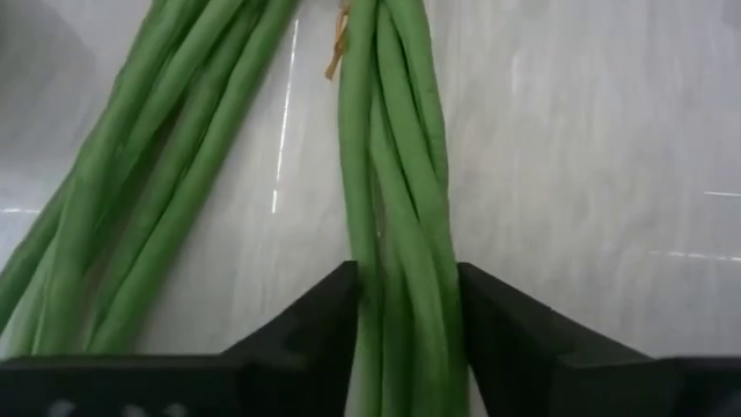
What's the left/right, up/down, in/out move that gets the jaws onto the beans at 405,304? Go 0.1 cm to the left, 0.5 cm down and 0.7 cm back.
